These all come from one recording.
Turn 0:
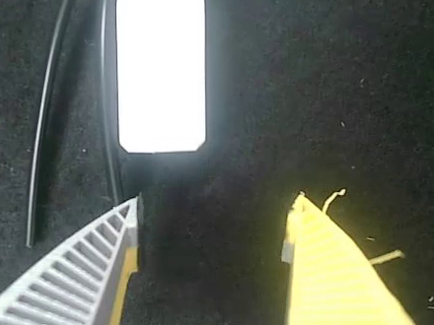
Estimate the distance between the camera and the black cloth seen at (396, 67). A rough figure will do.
14 cm

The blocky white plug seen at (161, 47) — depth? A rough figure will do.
11 cm

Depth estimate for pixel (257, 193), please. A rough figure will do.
14 cm

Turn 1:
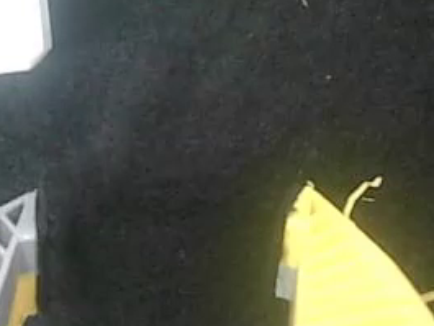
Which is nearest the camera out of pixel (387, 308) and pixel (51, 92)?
Pixel (387, 308)

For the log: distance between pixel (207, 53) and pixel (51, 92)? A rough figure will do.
3 cm

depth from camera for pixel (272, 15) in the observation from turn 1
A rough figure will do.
13 cm

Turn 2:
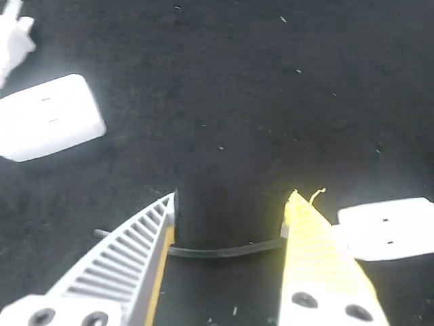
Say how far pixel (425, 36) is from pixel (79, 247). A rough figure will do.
29 cm

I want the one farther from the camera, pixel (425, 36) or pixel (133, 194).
Pixel (425, 36)

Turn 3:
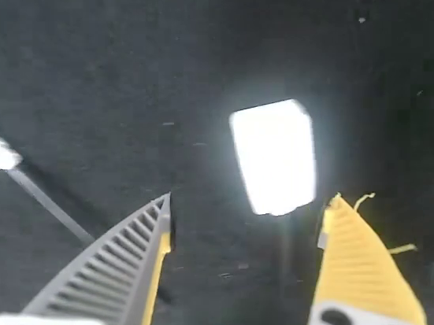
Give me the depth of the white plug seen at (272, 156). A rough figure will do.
17 cm

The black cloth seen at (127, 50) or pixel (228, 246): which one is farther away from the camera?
Pixel (228, 246)

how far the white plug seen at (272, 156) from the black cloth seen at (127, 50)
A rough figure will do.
8 cm

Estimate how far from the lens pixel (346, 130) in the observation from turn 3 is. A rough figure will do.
17 cm

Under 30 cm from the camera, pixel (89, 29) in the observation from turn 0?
Yes

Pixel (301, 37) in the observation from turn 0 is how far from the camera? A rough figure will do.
14 cm

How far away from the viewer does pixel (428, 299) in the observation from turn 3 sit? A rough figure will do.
23 cm

